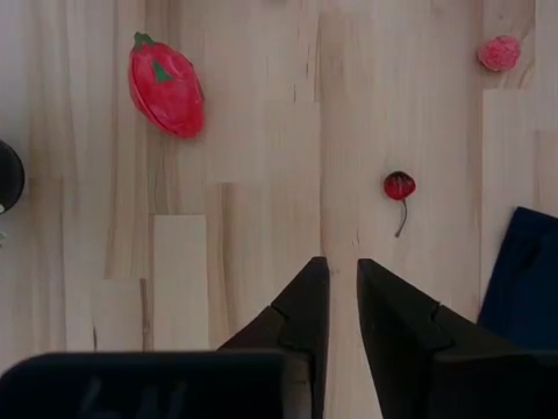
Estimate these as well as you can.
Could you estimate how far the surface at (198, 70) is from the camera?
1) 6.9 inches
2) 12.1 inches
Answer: 2)
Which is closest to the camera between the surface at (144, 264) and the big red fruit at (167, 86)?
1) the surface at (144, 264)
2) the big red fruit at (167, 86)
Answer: 2)
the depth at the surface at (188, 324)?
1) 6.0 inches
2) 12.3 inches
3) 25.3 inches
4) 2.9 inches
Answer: 2)
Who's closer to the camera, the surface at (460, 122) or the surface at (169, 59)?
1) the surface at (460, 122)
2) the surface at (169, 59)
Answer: 2)
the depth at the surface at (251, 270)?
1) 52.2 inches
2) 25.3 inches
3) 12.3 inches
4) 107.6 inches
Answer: 3)
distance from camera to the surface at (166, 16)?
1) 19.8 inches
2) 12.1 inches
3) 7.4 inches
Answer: 2)
